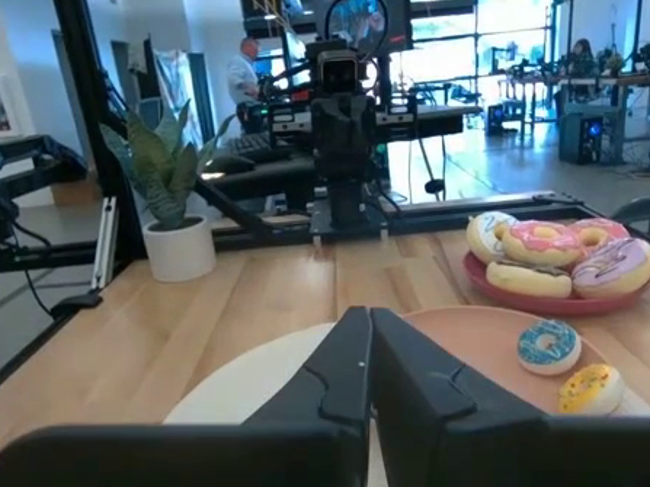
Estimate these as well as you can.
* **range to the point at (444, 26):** 4.28m
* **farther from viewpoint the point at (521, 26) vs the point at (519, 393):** The point at (521, 26)
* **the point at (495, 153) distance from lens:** 5.15m
